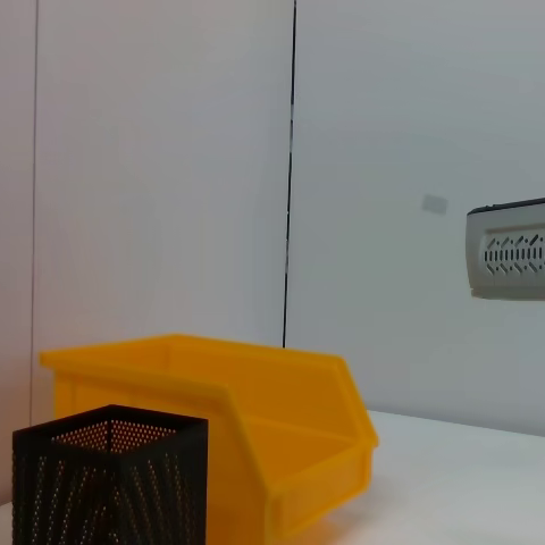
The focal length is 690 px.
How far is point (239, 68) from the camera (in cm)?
80.4
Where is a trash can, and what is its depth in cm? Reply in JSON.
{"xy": [279, 420], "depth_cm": 55.6}
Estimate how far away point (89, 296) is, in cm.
61.6
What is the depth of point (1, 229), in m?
0.53
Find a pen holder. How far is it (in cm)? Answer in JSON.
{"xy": [110, 476], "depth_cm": 32.2}
